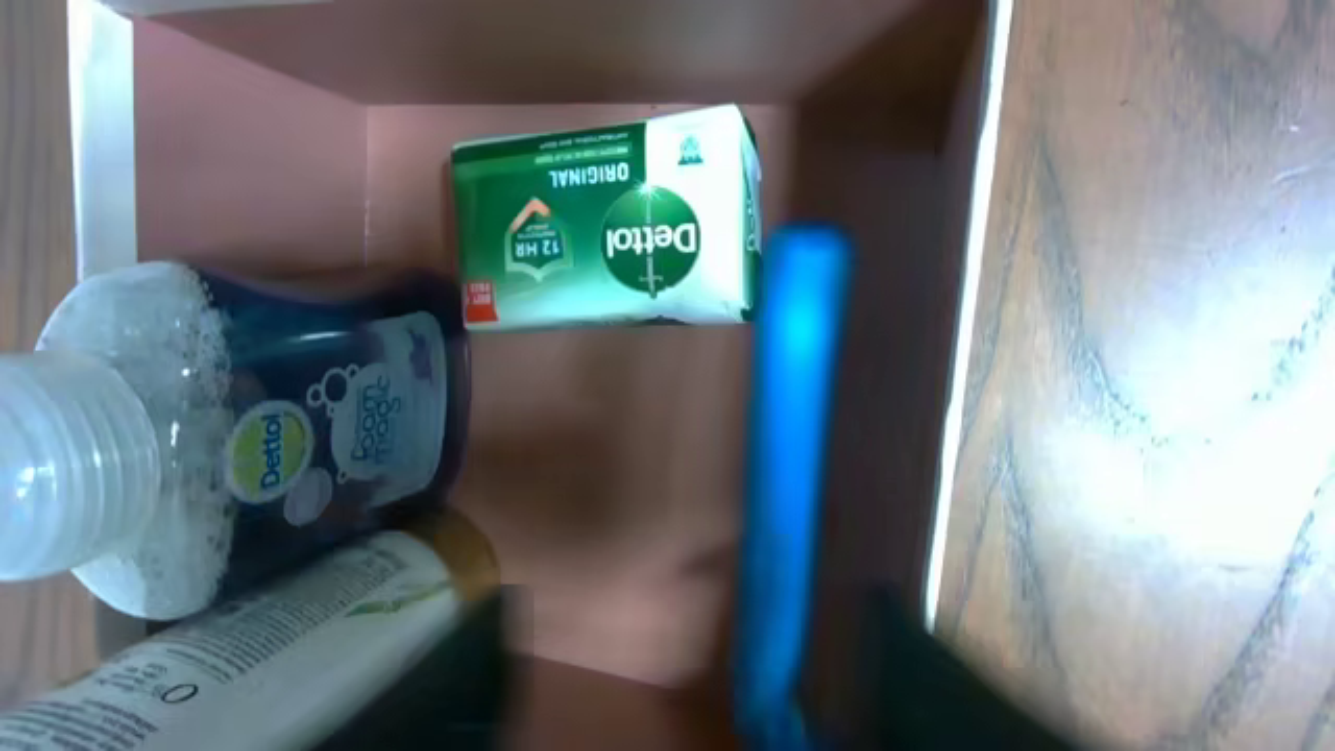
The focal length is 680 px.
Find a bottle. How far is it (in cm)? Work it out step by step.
Location: (234, 409)
Edge pixels: (234, 280), (234, 593)
Size in the image = 593 - 280 = 313 px
Actual size ≈ 7.3 cm
Distance from the camera = focal length × actual size / size in the image = 680 × 7.3 / 313 = 15.9 cm
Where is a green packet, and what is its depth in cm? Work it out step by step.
Location: (605, 211)
Edge pixels: (456, 222), (757, 213)
Size in the image = √((757 - 456)² + (222 - 213)²) = 301 px
Actual size ≈ 8.7 cm
Distance from the camera = focal length × actual size / size in the image = 680 × 8.7 / 301 = 19.7 cm
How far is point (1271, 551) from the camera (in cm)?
17.3
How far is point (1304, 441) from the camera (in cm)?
16.8
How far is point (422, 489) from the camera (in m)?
0.22
